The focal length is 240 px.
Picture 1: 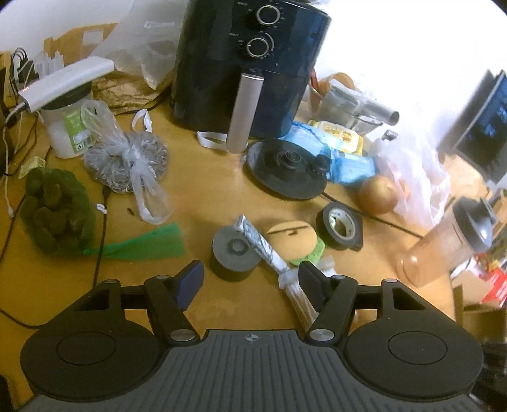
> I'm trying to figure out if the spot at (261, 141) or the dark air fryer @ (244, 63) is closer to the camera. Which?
the dark air fryer @ (244, 63)
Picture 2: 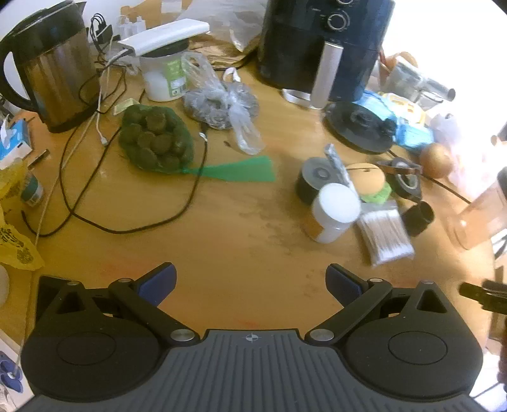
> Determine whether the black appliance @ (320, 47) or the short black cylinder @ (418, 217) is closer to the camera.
the short black cylinder
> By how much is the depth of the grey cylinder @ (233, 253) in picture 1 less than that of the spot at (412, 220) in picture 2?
4.4 centimetres
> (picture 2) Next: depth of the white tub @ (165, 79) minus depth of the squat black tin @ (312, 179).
about 6.5 centimetres
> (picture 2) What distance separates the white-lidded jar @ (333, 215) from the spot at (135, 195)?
about 24.4 centimetres
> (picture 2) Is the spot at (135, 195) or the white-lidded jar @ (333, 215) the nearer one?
the white-lidded jar @ (333, 215)
